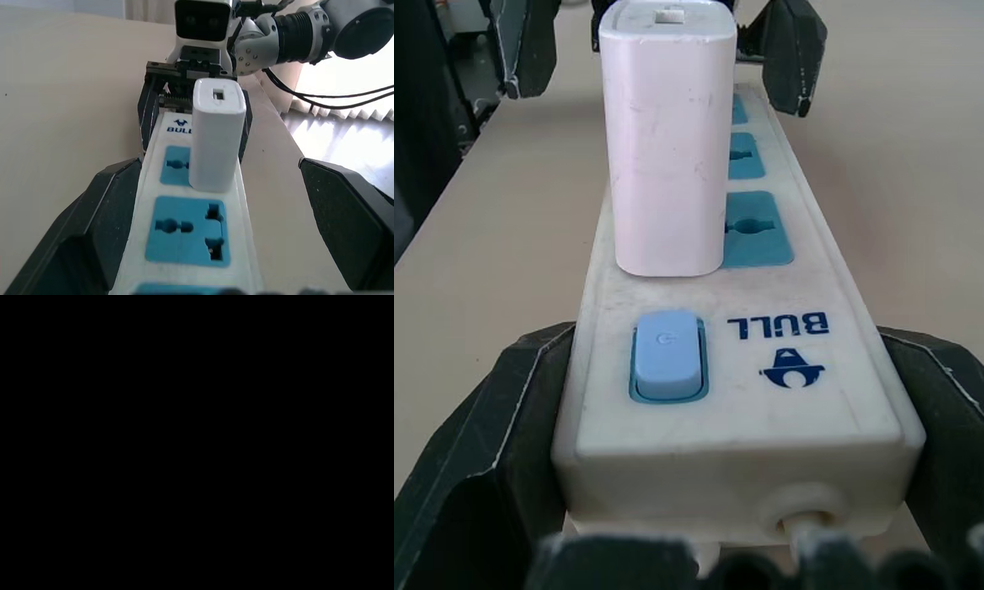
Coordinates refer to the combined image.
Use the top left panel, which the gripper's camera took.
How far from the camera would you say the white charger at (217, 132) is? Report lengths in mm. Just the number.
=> 107
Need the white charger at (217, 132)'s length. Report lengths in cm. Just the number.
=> 5.8
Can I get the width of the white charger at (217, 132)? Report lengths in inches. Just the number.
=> 0.9
